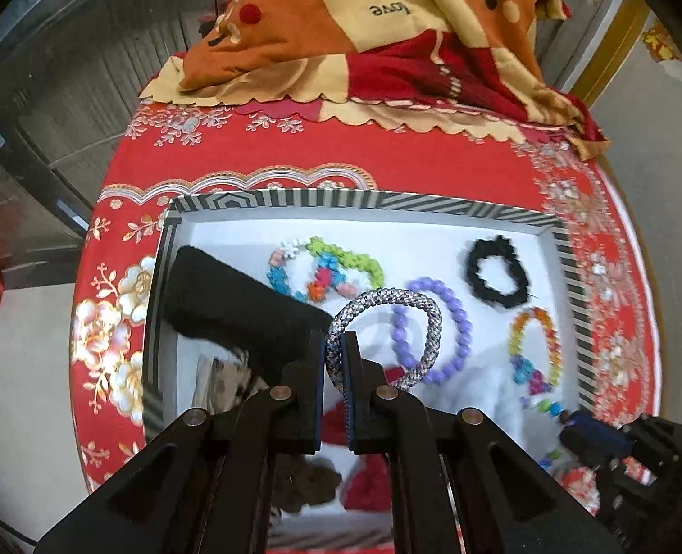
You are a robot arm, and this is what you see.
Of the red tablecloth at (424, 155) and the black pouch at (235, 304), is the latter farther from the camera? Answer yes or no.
no
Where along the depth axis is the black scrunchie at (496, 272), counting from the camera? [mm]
The black scrunchie at (496, 272) lies at roughly 209 millimeters from the camera.
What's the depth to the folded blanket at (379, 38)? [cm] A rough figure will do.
In this image, the depth of the folded blanket at (379, 38) is roughly 25 centimeters.
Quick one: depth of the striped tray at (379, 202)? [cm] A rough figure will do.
The striped tray at (379, 202) sits 19 centimeters from the camera.
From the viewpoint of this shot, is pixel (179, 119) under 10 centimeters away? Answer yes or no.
no
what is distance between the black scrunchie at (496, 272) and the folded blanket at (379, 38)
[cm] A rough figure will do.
From the black scrunchie at (496, 272) to the folded blanket at (379, 38) it is 31 centimeters.
